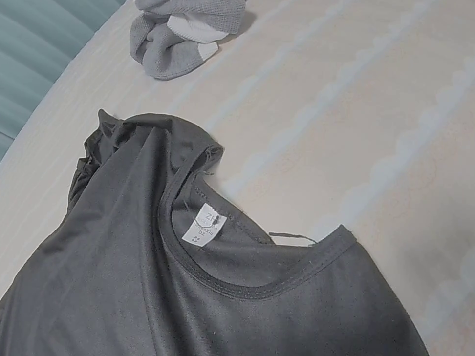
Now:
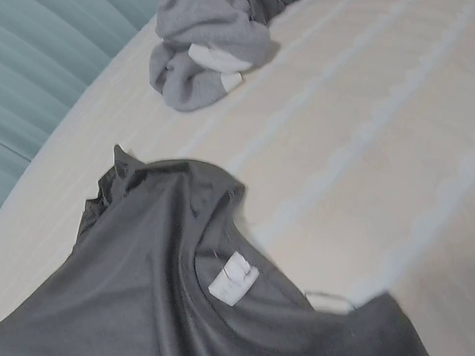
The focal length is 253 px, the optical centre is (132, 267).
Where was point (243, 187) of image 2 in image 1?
[220, 148]
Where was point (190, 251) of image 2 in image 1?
[167, 204]
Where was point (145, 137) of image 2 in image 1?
[127, 104]
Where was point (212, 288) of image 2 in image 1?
[185, 236]
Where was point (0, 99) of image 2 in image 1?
out of view
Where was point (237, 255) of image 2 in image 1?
[206, 205]
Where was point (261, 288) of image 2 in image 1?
[229, 232]
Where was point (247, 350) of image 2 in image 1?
[218, 288]
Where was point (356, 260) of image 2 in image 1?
[316, 203]
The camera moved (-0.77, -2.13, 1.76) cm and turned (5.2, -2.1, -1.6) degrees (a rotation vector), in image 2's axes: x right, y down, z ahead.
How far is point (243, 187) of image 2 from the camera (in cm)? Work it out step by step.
In image 1: (220, 148)
Lens distortion: too large to triangulate
Estimated depth ≈ 19.0 cm
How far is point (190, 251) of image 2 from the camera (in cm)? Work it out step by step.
In image 1: (167, 204)
Lens distortion: small
With the camera's turn undone = (167, 204) rotated by (-5.2, 2.1, 1.6) degrees = (177, 229)
Parallax in y = 229 - 251 = -22 px
Pixels from centre = 229 - 267 = -38 px
Depth = (focal length · move down - pixels from centre · move ahead) / parallax = (253 · (-2.13) - (-38) · 1.76) / (-22) = (-538.89 - (-66.88)) / (-22) = -472.01 / (-22) = 21.5 cm
